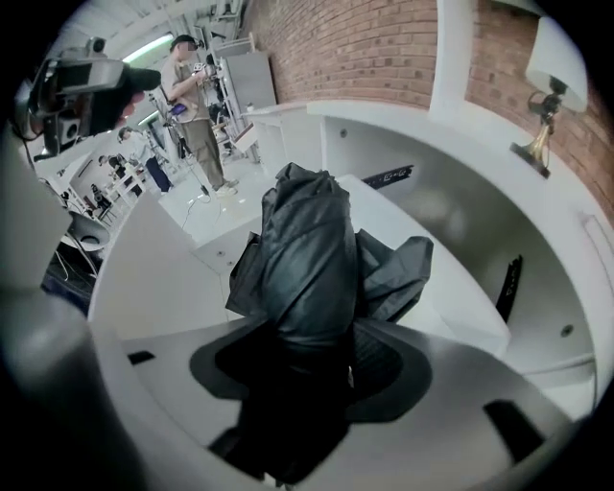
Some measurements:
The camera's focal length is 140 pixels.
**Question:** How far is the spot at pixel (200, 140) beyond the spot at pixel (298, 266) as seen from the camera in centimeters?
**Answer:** approximately 91.3 centimetres

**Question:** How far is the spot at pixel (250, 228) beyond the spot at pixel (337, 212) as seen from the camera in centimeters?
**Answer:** approximately 12.1 centimetres

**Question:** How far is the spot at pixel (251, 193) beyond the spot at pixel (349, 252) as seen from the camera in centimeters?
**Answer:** approximately 136.9 centimetres

